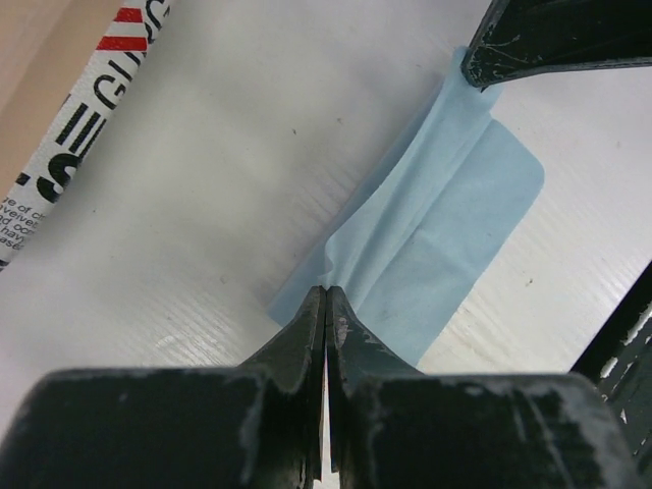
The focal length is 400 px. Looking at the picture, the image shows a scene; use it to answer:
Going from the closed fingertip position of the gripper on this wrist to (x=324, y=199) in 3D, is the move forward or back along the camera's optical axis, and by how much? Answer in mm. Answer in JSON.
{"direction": "forward", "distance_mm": 25}

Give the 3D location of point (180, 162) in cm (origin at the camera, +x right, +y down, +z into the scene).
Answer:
(-6.3, -3.4, 16.5)

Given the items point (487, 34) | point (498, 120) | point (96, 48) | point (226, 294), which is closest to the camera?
point (96, 48)

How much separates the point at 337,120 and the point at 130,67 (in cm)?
8.4

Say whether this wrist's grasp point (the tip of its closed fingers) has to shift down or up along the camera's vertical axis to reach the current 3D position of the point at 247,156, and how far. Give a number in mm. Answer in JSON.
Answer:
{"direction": "up", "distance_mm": 56}

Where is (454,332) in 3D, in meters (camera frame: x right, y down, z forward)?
(0.056, 0.041, 0.181)

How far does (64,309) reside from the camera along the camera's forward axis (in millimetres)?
156

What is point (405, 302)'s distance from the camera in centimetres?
17.8

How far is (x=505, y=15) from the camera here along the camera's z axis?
0.131 metres

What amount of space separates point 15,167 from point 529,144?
203 mm

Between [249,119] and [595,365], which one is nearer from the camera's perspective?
[249,119]

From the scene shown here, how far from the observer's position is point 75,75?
0.115 m

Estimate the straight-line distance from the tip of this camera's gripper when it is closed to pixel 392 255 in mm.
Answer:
42

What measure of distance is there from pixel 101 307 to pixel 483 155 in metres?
0.179

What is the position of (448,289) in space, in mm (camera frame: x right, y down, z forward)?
(53, 21, 181)

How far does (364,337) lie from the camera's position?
9.5cm

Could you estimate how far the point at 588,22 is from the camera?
0.399 feet

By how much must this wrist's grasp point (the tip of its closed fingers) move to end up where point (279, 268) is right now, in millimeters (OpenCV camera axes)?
(-20, -9, 21)

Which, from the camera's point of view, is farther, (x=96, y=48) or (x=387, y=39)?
(x=387, y=39)

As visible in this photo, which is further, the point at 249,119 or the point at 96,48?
the point at 249,119

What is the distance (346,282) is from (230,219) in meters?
0.056

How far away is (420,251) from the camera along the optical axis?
17.9 centimetres

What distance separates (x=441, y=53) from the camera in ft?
0.605

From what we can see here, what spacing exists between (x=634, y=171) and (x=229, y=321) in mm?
210

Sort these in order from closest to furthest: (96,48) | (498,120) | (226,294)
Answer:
(96,48)
(226,294)
(498,120)

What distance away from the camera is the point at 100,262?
0.159 meters

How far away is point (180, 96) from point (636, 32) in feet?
0.530
